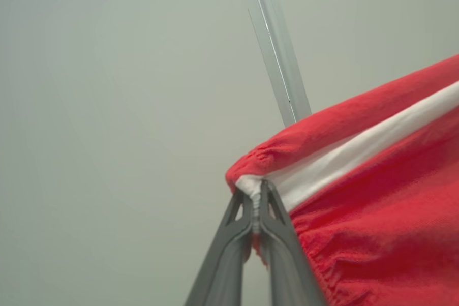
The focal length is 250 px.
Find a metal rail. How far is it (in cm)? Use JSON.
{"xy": [281, 65], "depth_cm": 52.8}
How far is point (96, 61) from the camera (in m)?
0.428
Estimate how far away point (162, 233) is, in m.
0.480
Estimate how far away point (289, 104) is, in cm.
54.5
